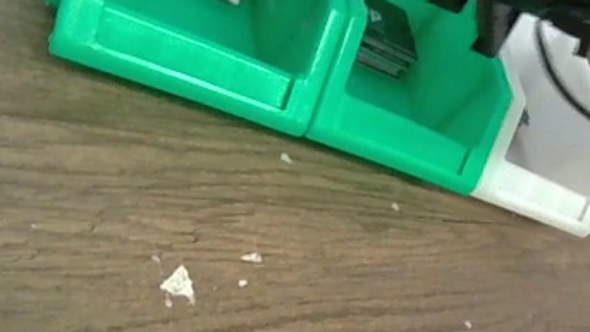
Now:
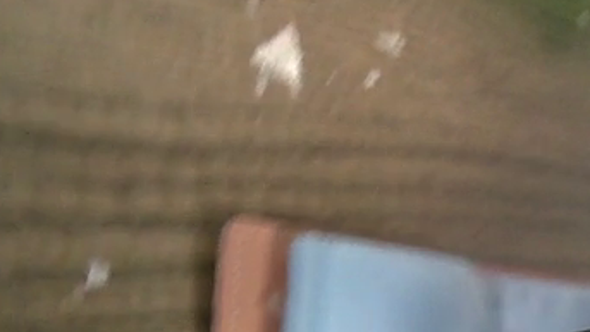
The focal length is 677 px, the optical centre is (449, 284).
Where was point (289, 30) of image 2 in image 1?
[181, 268]
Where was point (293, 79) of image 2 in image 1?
[189, 295]
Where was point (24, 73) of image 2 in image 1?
[25, 329]
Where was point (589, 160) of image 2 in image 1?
[420, 299]
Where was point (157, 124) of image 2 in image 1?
out of view
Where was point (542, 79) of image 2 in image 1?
[370, 254]
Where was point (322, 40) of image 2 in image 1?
[204, 268]
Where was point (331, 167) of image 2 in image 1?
out of view
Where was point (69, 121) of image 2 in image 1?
out of view
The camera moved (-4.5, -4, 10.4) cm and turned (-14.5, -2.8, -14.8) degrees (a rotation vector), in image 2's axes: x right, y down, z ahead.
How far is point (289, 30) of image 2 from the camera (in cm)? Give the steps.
Match in image 1: (181, 268)
Lens distortion: small
Without the rotation = (181, 268) rotated by (14.5, 2.8, 14.8) degrees = (242, 28)
Parallax in x = 242 - 289 = -47 px
Pixels from centre = 242 - 449 = -207 px
Depth = (focal length * move right - pixels from centre * move ahead) / parallax = (677 * (-4.5) - (-207) * 10.4) / (-47) = (-3046.5 - (-2152.8)) / (-47) = -893.7 / (-47) = 19.0 cm
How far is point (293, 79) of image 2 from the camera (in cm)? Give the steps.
Match in image 1: (189, 295)
Lens distortion: small
Without the rotation = (189, 295) rotated by (14.5, 2.8, 14.8) degrees = (245, 59)
Parallax in x = 245 - 293 = -48 px
Pixels from centre = 245 - 449 = -204 px
Depth = (focal length * move right - pixels from centre * move ahead) / parallax = (677 * (-4.5) - (-204) * 10.4) / (-48) = (-3046.5 - (-2121.6)) / (-48) = -924.9 / (-48) = 19.3 cm
